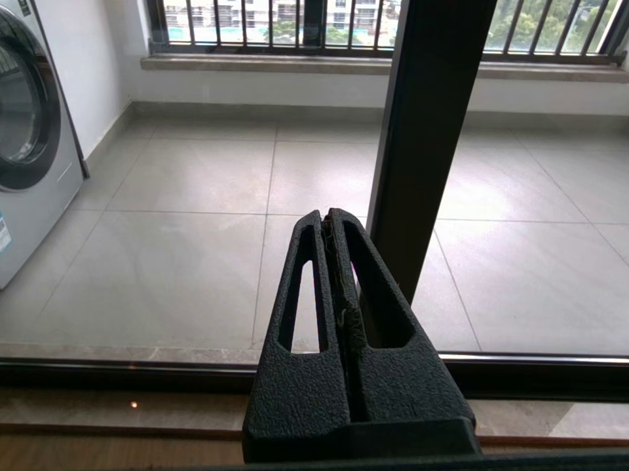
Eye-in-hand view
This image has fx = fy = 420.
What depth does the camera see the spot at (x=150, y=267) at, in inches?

About 49.7 in.

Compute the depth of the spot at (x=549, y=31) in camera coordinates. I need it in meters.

About 2.032 m.

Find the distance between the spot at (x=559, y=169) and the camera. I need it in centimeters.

About 179.4 cm.

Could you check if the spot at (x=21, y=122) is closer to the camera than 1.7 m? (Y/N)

Y.

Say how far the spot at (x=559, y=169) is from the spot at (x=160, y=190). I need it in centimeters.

About 160.5 cm.

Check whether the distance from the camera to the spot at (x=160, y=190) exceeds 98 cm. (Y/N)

Y.

